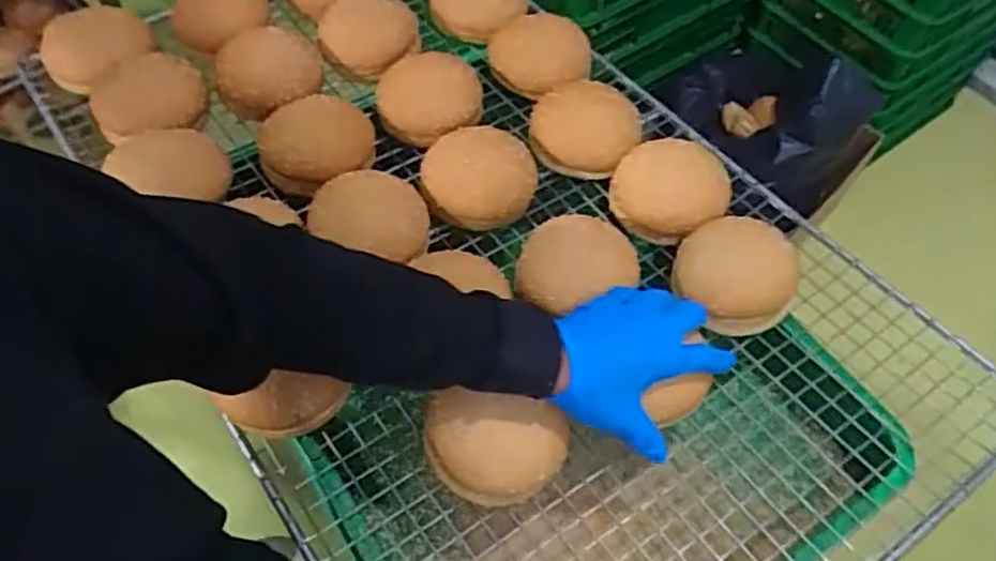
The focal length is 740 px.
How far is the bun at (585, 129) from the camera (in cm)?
74.2
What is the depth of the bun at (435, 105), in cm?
76.6
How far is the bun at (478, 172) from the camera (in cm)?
68.9
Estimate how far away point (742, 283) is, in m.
0.625
